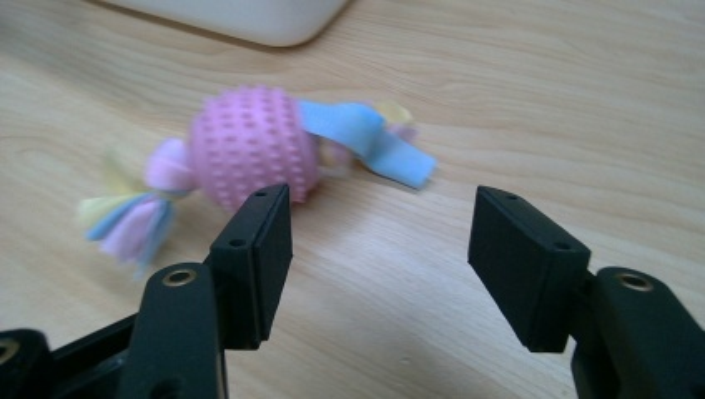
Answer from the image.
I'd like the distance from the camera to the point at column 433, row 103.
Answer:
Its depth is about 0.212 metres.
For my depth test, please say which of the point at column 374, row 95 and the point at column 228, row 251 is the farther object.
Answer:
It would be the point at column 374, row 95.
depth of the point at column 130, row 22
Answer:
That's 0.274 metres.
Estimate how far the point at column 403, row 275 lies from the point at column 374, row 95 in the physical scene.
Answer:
The distance is about 0.114 metres.
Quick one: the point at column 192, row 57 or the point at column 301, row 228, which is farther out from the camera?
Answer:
That's the point at column 192, row 57.
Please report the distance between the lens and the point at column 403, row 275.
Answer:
That's 0.155 metres.
